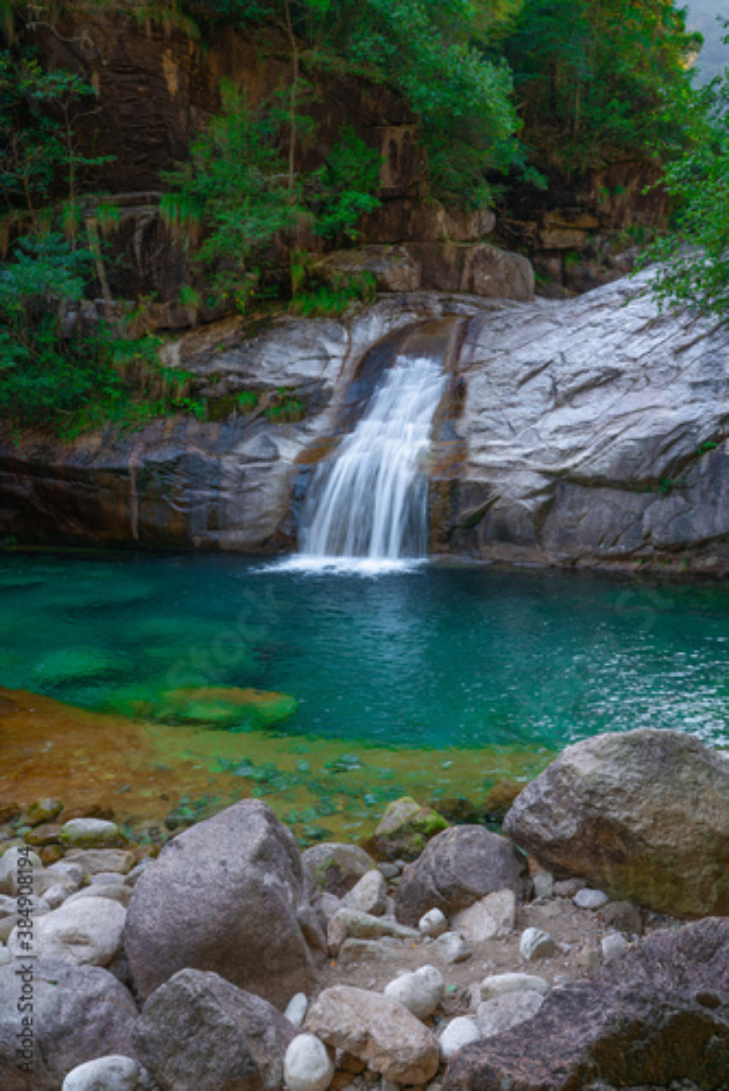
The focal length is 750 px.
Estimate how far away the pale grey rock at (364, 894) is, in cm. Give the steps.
Edge pixels: (374, 868), (374, 915)
Physical span ≈ 22.0 cm
Apparent span = 915 - 868 = 47 px
Depth = focal length × physical span / apparent span = 750 × 22.0 / 47 = 351.1 cm
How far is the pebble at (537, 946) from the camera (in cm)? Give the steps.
Edge pixels: (519, 944), (555, 944)
Physical span ≈ 13.9 cm
Apparent span = 555 - 519 = 36 px
Depth = focal length × physical span / apparent span = 750 × 13.9 / 36 = 289.6 cm
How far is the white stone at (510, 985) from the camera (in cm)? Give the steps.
Edge pixels: (479, 988), (547, 982)
Physical span ≈ 23.3 cm
Apparent span = √((547 - 479)² + (988 - 982)²) = 68 px
Depth = focal length × physical span / apparent span = 750 × 23.3 / 68 = 257.0 cm
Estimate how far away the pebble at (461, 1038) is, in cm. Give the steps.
Edge pixels: (439, 1048), (476, 1022)
Physical span ≈ 13.9 cm
Apparent span = √((476 - 439)² + (1048 - 1022)²) = 45 px
Depth = focal length × physical span / apparent span = 750 × 13.9 / 45 = 231.7 cm
